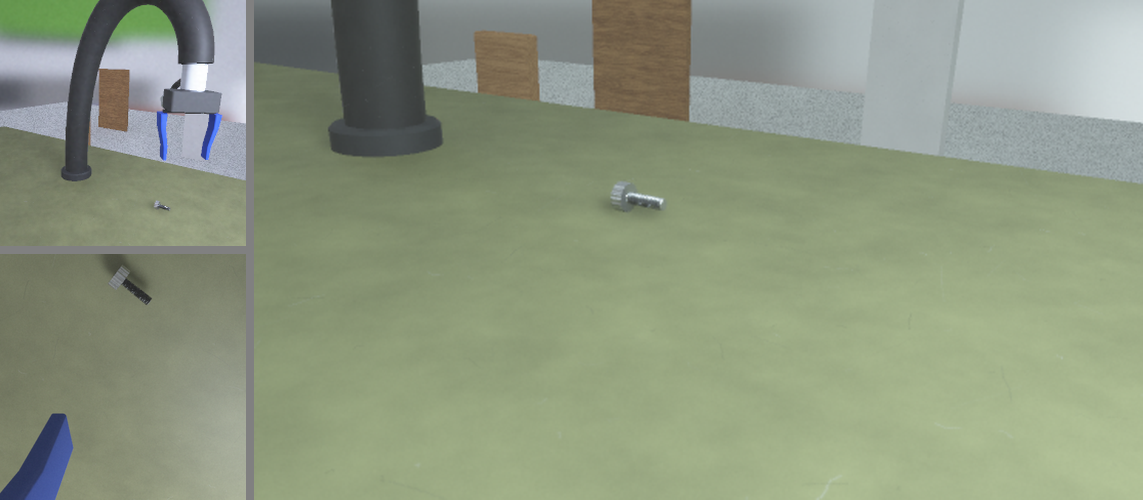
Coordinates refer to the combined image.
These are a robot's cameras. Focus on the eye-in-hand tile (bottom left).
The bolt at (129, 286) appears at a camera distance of 22.7 centimetres.
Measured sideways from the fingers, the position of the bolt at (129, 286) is 2.7 centimetres left.
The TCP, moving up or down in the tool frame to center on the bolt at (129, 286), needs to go 2.8 centimetres up.
